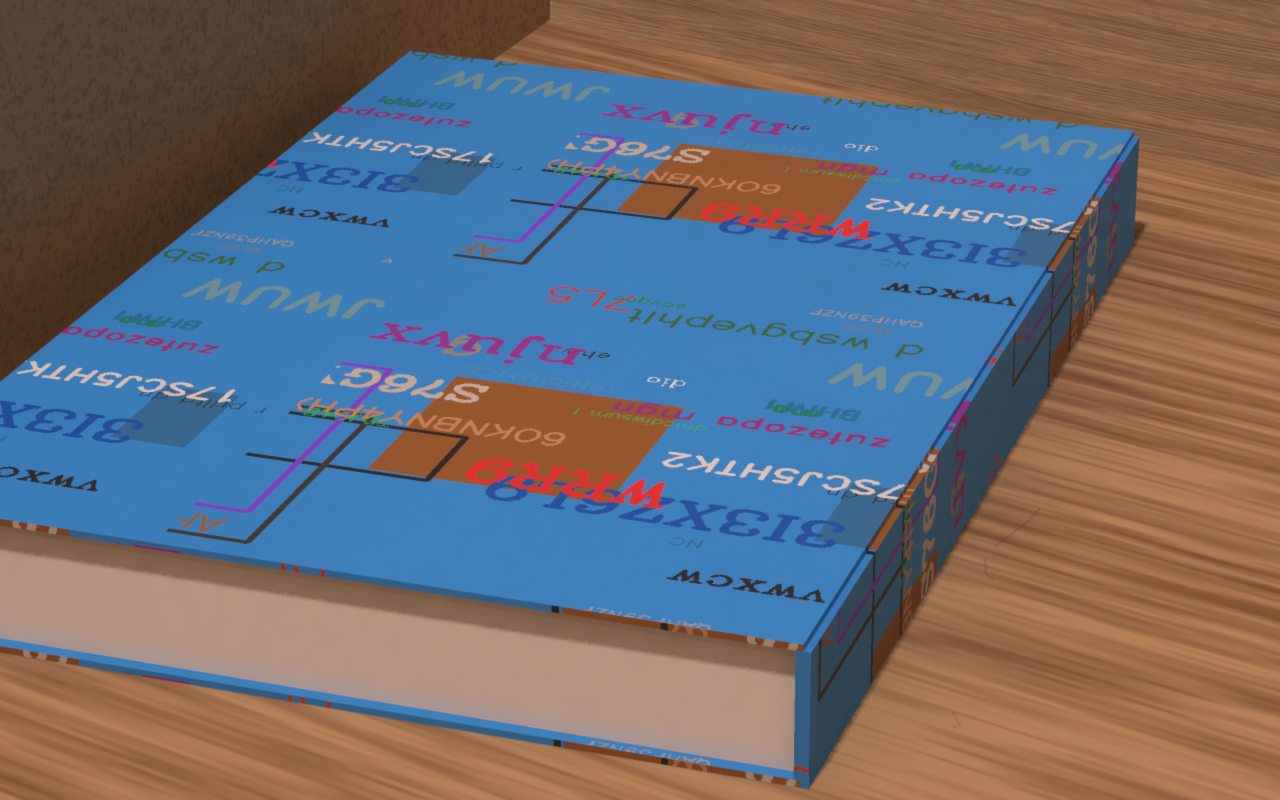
[request] Check whether the distance from the camera to the surface at (967,104) is below 1000 millimeters. Reply YES or NO.
[reply] NO
[request] farther from camera: the surface at (356,83) or the book located at (559,408)?
[reply] the surface at (356,83)
[request] Check if the surface at (481,293) is closer to camera than the surface at (437,712). Reply YES or NO.
[reply] NO
[request] Is the surface at (773,362) at less than 810 millimeters from the camera? Reply YES or NO.
[reply] YES
[request] Taking the surface at (162,596) as the closer one, how much farther is the surface at (589,48)?
[reply] about 239 millimeters
[request] Distance of the surface at (481,293) relative to the book located at (559,408)?
[reply] about 44 millimeters
